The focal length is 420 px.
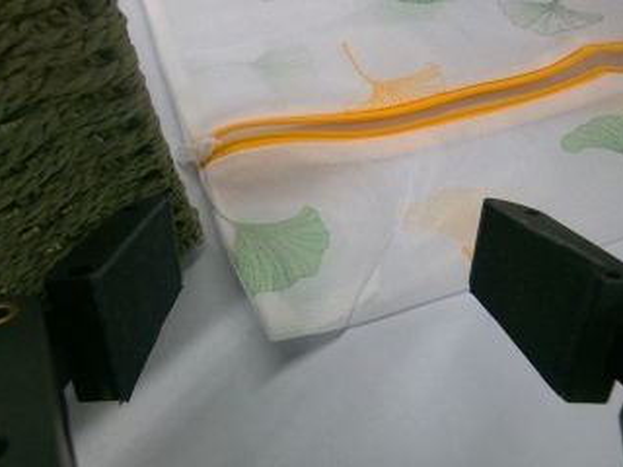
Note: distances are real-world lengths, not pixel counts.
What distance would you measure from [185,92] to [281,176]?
0.226 ft

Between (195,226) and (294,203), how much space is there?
0.137ft

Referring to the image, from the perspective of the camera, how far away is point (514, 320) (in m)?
0.09

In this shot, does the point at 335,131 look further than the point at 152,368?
Yes

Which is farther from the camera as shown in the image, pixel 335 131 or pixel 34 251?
pixel 335 131

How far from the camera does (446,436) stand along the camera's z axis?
0.13 meters

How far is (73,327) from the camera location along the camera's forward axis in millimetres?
72

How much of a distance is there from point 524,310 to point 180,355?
0.10 metres

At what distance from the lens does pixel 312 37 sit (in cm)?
22.8

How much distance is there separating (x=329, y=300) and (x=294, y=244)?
26 millimetres

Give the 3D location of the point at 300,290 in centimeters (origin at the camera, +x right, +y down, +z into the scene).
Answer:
(-0.4, 2.1, 15.3)

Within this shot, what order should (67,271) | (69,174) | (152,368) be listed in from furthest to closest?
(152,368), (69,174), (67,271)

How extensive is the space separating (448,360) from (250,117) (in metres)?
0.13

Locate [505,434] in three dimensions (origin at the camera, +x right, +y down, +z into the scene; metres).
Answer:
(0.061, 0.064, 0.135)

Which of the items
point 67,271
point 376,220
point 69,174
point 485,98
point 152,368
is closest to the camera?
point 67,271

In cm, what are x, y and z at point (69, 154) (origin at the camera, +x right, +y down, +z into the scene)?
(-5.7, -1.9, 9.7)

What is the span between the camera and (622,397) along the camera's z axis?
0.14m

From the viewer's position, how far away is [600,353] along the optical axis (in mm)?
76

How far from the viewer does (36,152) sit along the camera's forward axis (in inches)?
3.56

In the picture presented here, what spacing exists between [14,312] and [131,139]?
0.05 meters

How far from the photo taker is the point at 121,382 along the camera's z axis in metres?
0.08

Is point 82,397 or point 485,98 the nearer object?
point 82,397

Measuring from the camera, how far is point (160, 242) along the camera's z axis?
95 millimetres
